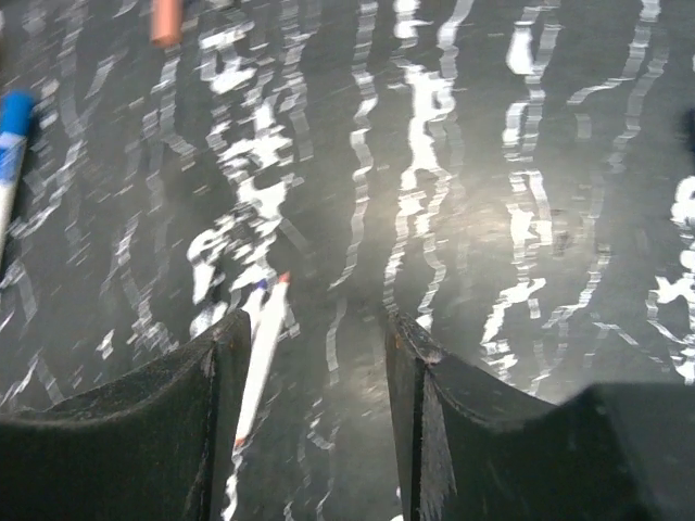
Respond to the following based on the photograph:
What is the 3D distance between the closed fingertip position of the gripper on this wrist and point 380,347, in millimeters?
145

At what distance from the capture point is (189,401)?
84 mm

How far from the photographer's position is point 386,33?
0.289m

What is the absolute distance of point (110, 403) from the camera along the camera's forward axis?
74mm

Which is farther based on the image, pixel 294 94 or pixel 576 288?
pixel 294 94

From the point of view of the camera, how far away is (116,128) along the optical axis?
1.045 feet

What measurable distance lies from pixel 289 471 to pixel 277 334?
0.087 meters

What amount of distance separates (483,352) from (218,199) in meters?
0.191

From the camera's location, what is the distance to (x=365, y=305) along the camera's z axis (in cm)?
28.9

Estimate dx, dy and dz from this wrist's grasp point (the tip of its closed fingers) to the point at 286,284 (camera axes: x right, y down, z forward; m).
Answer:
(-0.029, -0.004, 0.148)

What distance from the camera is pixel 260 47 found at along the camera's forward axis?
0.992ft

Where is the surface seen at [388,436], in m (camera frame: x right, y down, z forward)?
(0.025, 0.107, 0.285)

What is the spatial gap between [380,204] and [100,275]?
0.197 m

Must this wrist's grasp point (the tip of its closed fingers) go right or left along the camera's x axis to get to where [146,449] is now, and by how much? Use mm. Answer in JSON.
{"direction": "left", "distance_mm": 18}

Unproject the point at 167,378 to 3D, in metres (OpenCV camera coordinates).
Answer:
(-0.034, 0.022, 0.088)

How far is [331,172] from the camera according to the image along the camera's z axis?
11.56 inches

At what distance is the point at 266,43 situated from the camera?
302mm

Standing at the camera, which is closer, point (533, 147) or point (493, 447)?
point (493, 447)

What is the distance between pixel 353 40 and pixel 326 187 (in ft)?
0.303

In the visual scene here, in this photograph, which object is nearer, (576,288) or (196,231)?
(576,288)

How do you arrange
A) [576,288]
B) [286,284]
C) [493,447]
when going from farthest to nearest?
[286,284]
[576,288]
[493,447]

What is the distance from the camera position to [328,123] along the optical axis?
0.966 feet

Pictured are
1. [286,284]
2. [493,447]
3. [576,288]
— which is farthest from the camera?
[286,284]

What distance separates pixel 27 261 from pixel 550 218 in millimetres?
350

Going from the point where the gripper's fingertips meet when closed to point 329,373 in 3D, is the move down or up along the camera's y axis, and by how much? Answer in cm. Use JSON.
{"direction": "down", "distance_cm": 5.1}

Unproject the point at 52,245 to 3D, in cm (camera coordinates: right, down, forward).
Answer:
(-20.8, -1.0, 32.6)

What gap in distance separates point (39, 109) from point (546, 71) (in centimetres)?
33.8
